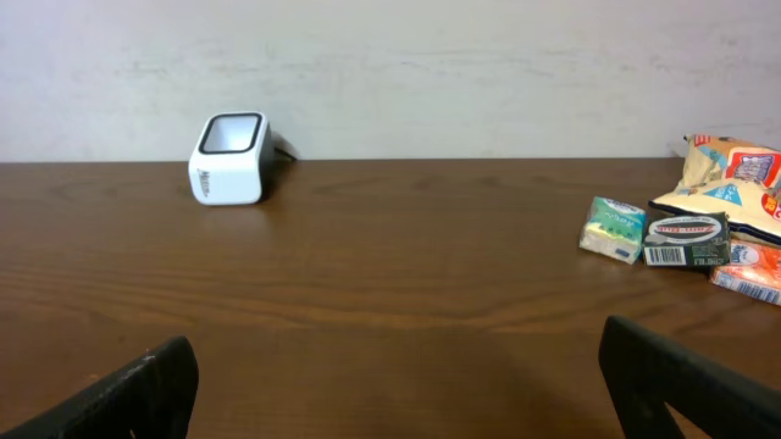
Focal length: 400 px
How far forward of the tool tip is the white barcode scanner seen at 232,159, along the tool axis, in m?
The white barcode scanner seen at 232,159 is 0.395 m ahead.
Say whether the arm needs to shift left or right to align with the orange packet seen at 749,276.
Right, no doubt.
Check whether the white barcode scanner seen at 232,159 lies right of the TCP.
no
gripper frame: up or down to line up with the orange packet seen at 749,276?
For pointing at the orange packet seen at 749,276, the required vertical shift in the gripper's frame is down.
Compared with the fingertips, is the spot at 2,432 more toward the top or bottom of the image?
The spot at 2,432 is nearer the bottom of the image than the fingertips.
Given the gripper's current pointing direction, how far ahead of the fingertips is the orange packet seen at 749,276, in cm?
Still 21.2 cm.
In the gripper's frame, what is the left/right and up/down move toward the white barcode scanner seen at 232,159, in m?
To center the white barcode scanner seen at 232,159 on the tool axis, the gripper moves 0.191 m to the left and 0.063 m down.
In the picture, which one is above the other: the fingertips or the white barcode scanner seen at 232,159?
In the picture, the white barcode scanner seen at 232,159 is above the fingertips.
